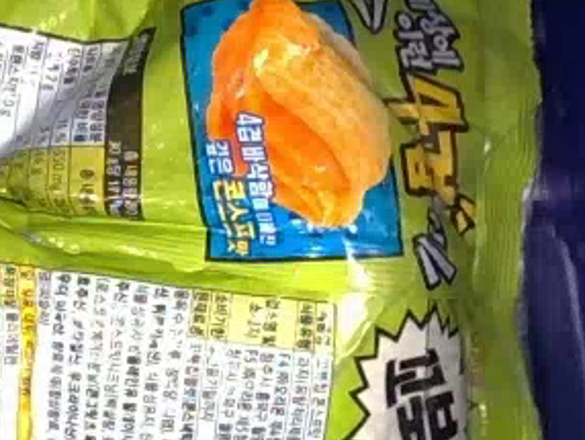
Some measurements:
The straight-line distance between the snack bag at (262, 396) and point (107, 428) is 3.7cm.
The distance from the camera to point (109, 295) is 18.1cm.
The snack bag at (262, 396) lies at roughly 18.9cm from the camera.
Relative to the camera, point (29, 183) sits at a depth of 17.7cm.
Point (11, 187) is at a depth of 17.6cm.
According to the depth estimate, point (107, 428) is 18.7cm from the camera.
